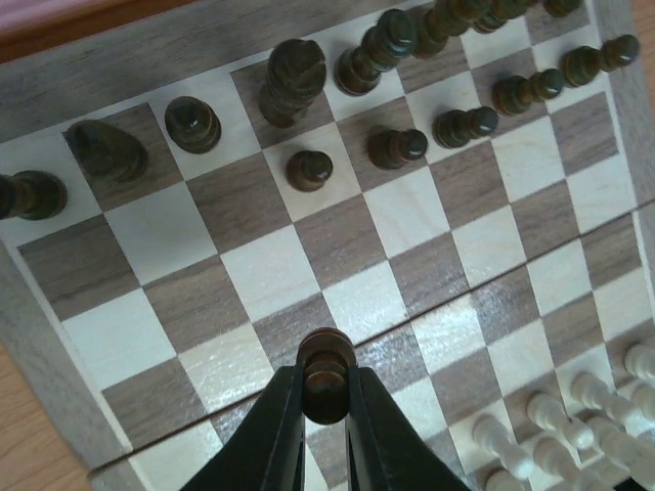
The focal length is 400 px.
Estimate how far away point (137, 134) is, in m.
0.141
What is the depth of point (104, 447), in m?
0.153
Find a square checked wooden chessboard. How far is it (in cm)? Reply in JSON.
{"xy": [478, 268], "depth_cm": 17.7}
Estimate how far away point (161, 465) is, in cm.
15.8
